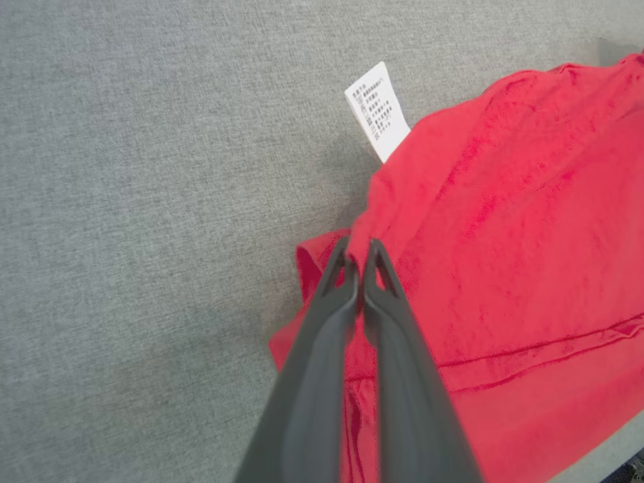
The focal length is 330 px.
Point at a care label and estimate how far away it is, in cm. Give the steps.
Location: (380, 111)
Endpoints: (362, 76), (398, 144)
Apparent size = sqrt((398 - 362)**2 + (144 - 76)**2) = 77 px
Real size ~ 3.2 cm
Distance from the camera = focal length * real size / apparent size = 330 * 3.2 / 77 = 13.7 cm
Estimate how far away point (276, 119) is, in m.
0.166
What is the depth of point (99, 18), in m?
0.153
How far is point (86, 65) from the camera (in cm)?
14.8
